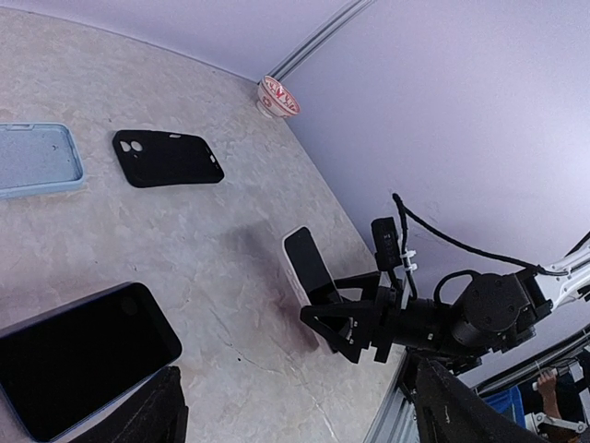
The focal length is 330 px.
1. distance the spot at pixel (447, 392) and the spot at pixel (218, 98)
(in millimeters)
602 millimeters
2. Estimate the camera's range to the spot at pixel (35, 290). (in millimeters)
176 millimeters
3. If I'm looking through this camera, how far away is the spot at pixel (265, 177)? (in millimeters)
538 millimeters
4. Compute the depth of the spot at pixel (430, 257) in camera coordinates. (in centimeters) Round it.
73 centimeters
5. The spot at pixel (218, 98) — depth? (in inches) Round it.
23 inches
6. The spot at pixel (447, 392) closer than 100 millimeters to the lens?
Yes
